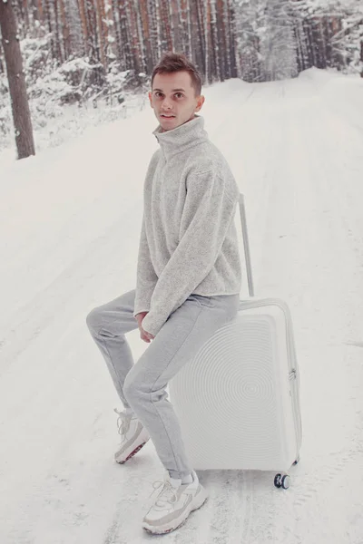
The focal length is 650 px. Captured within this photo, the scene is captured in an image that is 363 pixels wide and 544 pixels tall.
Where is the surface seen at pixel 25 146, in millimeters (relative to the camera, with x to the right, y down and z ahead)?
(-3132, -2530, 13164)

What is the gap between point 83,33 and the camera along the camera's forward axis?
38.3 m

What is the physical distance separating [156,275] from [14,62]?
11481 millimetres

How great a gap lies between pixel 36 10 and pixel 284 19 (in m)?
22.7

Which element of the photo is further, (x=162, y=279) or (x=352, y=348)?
(x=352, y=348)

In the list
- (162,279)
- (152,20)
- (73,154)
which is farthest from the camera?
(152,20)

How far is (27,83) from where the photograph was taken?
717 inches

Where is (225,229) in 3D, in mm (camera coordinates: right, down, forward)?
(178, -171, 2646)

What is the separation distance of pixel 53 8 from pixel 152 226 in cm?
4032

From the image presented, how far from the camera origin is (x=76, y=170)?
439 inches

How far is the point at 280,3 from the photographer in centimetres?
5050

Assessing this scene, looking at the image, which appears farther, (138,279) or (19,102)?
(19,102)

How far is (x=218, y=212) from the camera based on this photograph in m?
2.60

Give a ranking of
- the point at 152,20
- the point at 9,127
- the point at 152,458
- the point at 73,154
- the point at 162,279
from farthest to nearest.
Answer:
1. the point at 152,20
2. the point at 9,127
3. the point at 73,154
4. the point at 152,458
5. the point at 162,279

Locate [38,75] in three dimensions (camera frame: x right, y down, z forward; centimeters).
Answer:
(-423, -581, 1934)

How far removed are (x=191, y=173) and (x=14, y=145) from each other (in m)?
14.0

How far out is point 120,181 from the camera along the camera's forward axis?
1024 centimetres

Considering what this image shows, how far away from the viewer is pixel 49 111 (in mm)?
18250

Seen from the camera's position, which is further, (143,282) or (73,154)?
(73,154)

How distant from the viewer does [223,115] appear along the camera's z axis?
19250 millimetres

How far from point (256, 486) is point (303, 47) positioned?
6415cm

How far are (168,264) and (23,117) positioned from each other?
1166 centimetres

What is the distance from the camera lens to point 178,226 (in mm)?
2701
